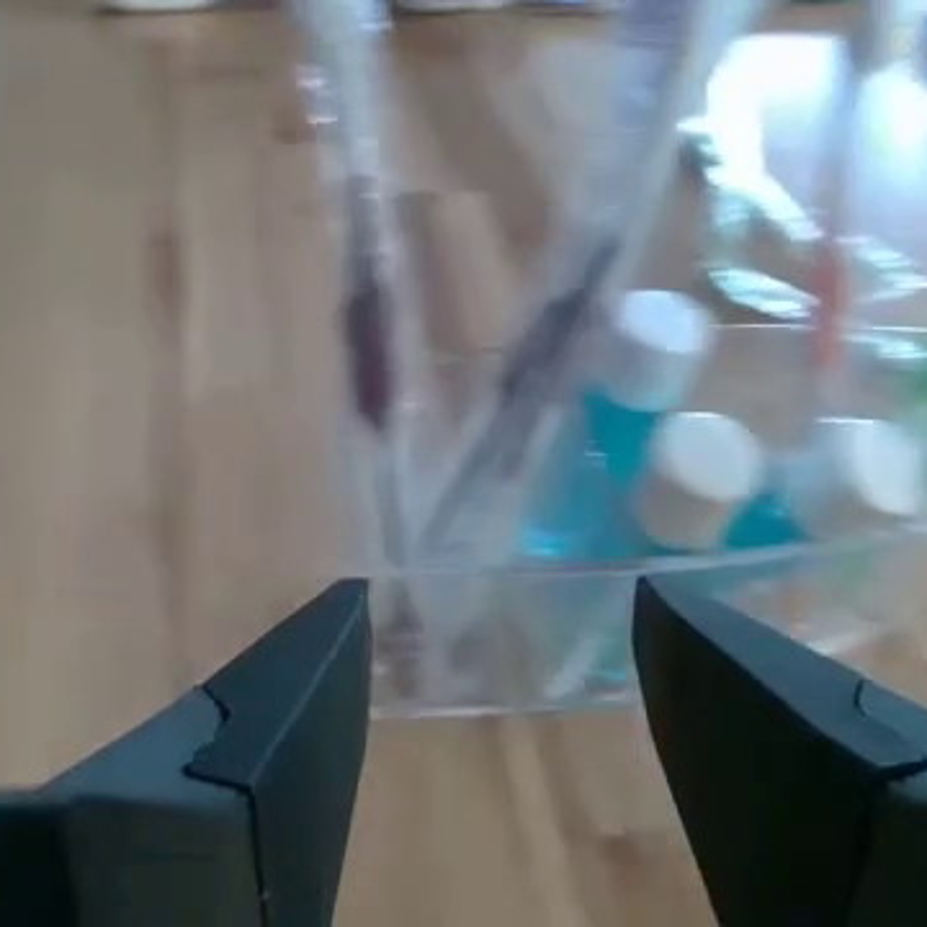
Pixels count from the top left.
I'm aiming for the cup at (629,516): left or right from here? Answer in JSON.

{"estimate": "right"}

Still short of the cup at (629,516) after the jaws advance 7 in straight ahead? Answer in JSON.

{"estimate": false}

